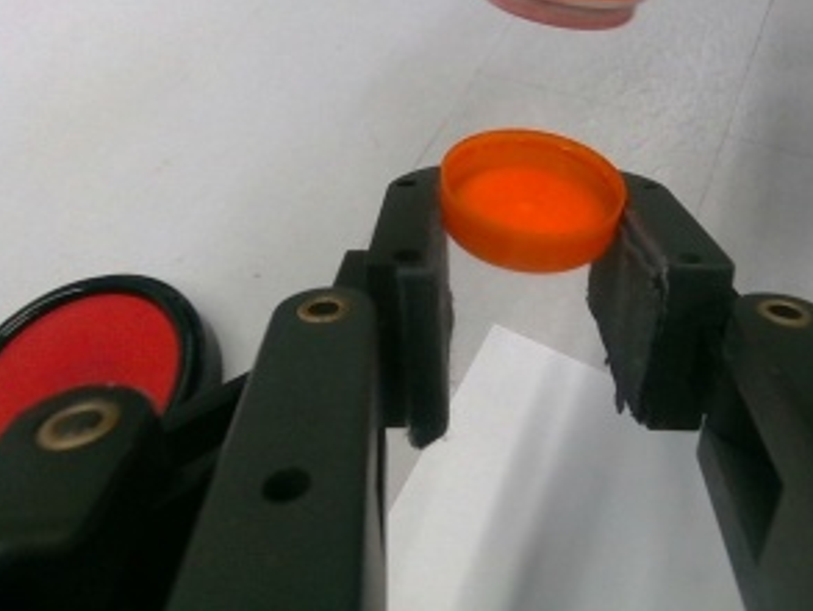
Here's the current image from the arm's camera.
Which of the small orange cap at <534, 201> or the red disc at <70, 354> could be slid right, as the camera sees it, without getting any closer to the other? The small orange cap
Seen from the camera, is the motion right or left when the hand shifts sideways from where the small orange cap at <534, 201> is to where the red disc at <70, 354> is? Left
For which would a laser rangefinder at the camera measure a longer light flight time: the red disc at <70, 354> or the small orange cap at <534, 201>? The red disc
